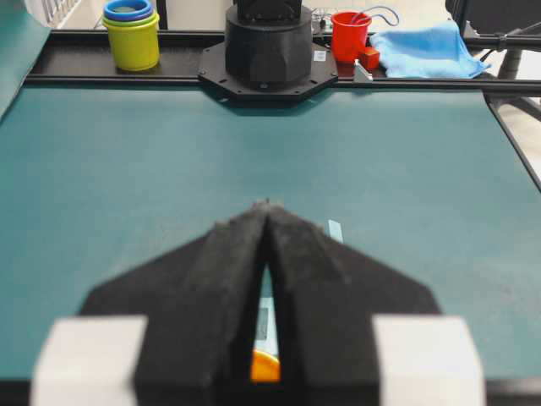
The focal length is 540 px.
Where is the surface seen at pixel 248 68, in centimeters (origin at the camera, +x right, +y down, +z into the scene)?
(-1.9, -20.8, 85.2)

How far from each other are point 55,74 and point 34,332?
62.9 centimetres

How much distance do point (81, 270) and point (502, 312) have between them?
384mm

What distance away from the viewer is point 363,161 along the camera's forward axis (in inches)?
27.70

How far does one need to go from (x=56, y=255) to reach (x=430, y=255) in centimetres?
36.9

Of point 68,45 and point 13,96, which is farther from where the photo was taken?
point 68,45

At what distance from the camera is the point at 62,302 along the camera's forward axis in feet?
1.539

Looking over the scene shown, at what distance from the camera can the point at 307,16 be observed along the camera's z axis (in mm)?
857

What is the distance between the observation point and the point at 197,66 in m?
0.977

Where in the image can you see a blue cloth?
(423, 50)

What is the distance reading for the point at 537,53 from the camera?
1.181 m

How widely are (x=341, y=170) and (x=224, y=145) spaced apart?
0.538 ft

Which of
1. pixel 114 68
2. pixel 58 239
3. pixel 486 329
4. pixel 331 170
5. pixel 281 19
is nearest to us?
pixel 486 329

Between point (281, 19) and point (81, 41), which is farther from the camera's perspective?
point (81, 41)

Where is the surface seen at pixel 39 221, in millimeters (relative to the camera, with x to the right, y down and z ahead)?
(-236, 23, 571)

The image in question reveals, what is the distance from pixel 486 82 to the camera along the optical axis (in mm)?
924

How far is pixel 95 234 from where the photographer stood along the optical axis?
552mm

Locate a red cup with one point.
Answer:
[348,35]

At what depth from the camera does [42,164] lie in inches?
26.51
